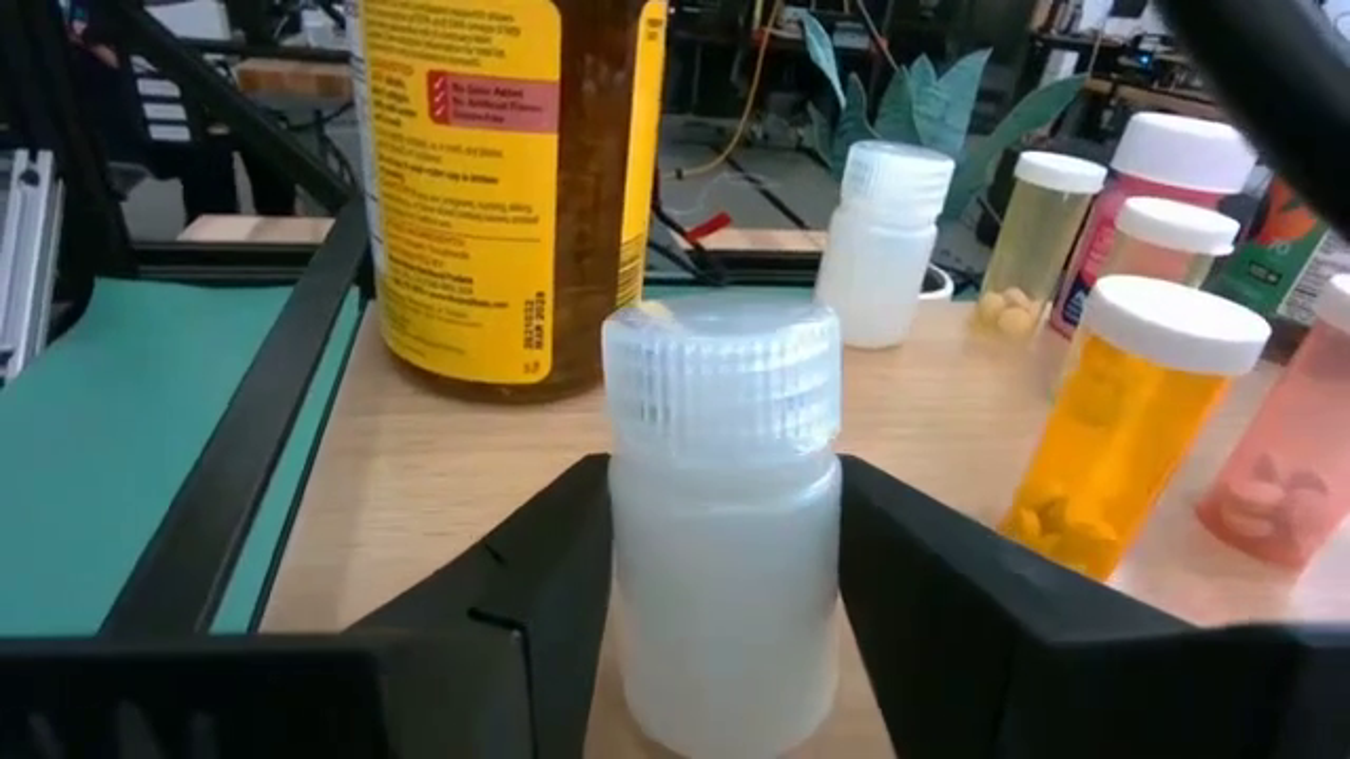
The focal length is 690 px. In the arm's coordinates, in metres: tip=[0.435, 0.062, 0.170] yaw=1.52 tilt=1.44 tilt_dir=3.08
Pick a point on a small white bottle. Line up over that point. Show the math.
Small white bottle: at (722, 485)
Going straight down, the gripper lands at: (736, 493)
Offset right in the picture ≈ -0.005 m
Offset up in the picture ≈ -0.019 m
Picture right, in the arm's axes = (cos(yaw), sin(yaw)) = (cos(1.52), sin(1.52)) = (0.051, 0.999)
Picture up, in the arm's axes = (-sin(yaw), cos(yaw)) = (-0.999, 0.051)
Move = offset right × picture right + offset up × picture up = -0.005 × (0.051, 0.999) + (-0.019) × (-0.999, 0.051) = (0.019, -0.006) m
Goal = tip + move = (0.435, 0.062) + (0.019, -0.006) = (0.454, 0.056) m
Length of the move = √(0.019² + (-0.006)²) = 0.01992 m
Already lined up (within 0.02 m)? 0.01992 < 0.02, so yes
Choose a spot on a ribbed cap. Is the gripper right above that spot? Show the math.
Ribbed cap: at (724, 384)
Going straight down, the gripper lands at: (736, 493)
Offset right in the picture ≈ -0.006 m
Offset up in the picture ≈ -0.016 m (measured parallel to the ground, though from here the point appears above the landing spot)
Picture right, in the arm's axes = (cos(yaw), sin(yaw)) = (cos(1.52), sin(1.52)) = (0.051, 0.999)
Picture up, in the arm's axes = (-sin(yaw), cos(yaw)) = (-0.999, 0.051)
Move = offset right × picture right + offset up × picture up = -0.006 × (0.051, 0.999) + (-0.016) × (-0.999, 0.051) = (0.016, -0.007) m
Goal = tip + move = (0.435, 0.062) + (0.016, -0.007) = (0.451, 0.055) m
Length of the move = √(0.016² + (-0.007)²) = 0.017 m
Lined up (within 0.02 m)? 0.017 < 0.02, so yes
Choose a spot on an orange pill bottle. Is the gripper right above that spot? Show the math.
Orange pill bottle: at (1129, 424)
Going straight down, the gripper lands at: (736, 493)
Offset right in the picture ≈ 0.070 m
Offset up in the picture ≈ 0.016 m
Picture right, in the arm's axes = (cos(yaw), sin(yaw)) = (cos(1.52), sin(1.52)) = (0.051, 0.999)
Picture up, in the arm's axes = (-sin(yaw), cos(yaw)) = (-0.999, 0.051)
Move = offset right × picture right + offset up × picture up = 0.070 × (0.051, 0.999) + 0.016 × (-0.999, 0.051) = (-0.012, 0.071) m
Goal = tip + move = (0.435, 0.062) + (-0.012, 0.071) = (0.423, 0.133) m
Length of the move = √((-0.012)² + 0.071²) = 0.072 m
Lined up (within 0.02 m)? 0.072 ≥ 0.02, so no
